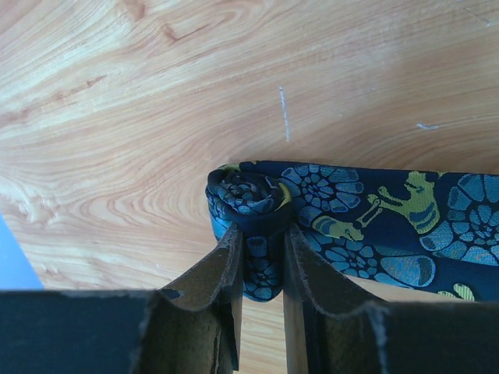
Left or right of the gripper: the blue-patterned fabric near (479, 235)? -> right
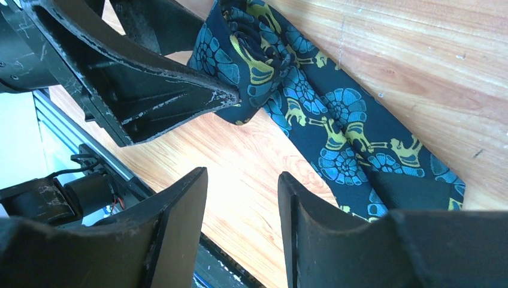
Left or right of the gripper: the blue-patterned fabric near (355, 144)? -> right
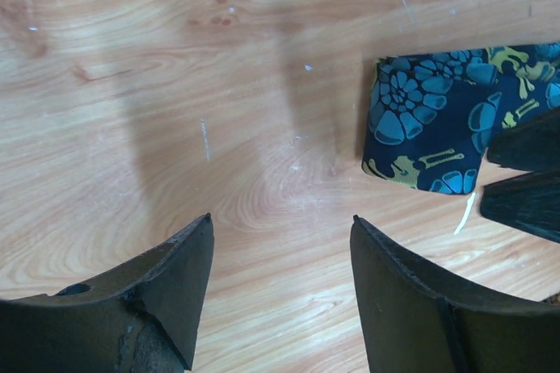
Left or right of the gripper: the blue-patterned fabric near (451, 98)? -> right
